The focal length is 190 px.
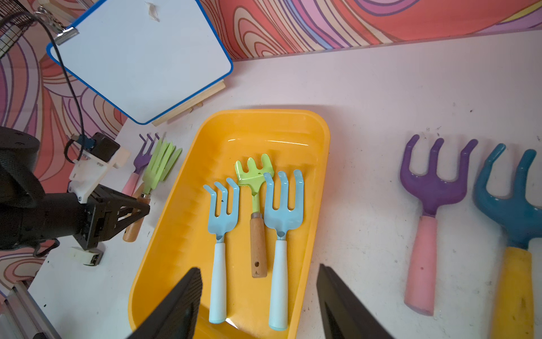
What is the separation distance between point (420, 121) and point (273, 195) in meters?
0.264

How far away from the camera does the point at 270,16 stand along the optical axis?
44.2 cm

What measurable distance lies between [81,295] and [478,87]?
817 mm

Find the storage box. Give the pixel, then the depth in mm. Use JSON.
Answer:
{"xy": [264, 126], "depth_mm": 368}

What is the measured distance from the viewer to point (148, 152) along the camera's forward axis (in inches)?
19.79

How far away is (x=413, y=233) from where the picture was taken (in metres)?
0.252

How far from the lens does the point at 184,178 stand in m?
0.355

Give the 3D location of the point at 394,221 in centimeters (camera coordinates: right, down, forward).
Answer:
(18.4, 6.8, 26.4)

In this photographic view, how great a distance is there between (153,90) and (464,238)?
61.8 cm

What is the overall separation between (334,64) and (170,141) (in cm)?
43.1

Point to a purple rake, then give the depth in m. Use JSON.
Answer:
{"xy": [431, 182], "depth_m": 0.262}

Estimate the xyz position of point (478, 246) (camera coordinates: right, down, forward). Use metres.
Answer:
(0.258, 0.086, 0.226)

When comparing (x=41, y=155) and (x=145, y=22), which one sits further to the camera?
(x=41, y=155)

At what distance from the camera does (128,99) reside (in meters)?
0.464

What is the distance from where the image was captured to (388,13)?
1.182 ft

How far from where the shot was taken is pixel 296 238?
0.293m

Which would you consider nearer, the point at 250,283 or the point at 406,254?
the point at 406,254

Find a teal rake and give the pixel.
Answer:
(510, 199)

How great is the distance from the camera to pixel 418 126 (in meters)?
0.304

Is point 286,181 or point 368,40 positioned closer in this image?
point 286,181
